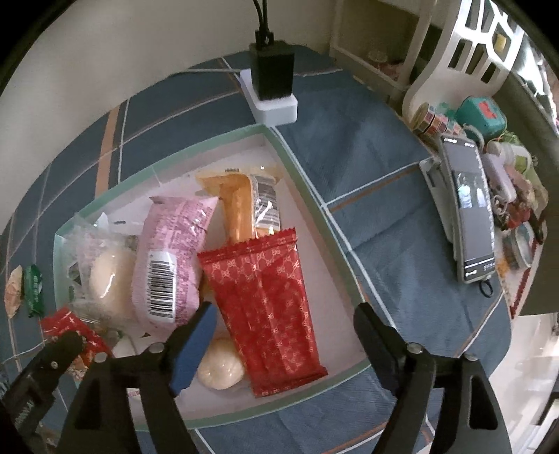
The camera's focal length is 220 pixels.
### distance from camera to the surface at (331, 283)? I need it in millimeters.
174 millimeters.

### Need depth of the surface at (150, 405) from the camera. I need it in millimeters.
41 millimeters.

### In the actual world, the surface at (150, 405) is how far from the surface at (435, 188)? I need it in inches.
11.9 inches.

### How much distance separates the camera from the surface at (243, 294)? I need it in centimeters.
12.9 centimeters.

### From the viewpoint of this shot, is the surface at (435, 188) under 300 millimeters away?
Yes.

